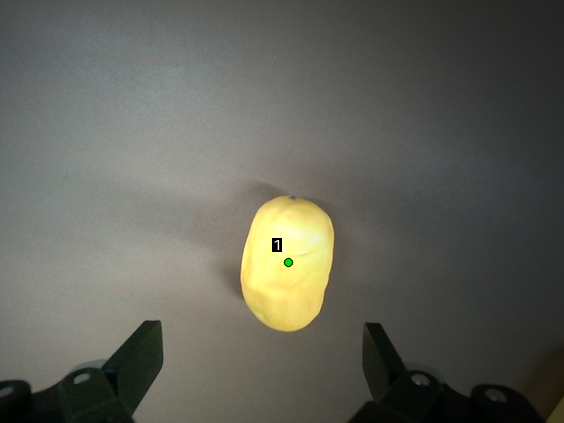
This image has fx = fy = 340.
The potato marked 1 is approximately 6 cm in width.
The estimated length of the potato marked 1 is 8 cm.
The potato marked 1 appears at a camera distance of 20 cm.
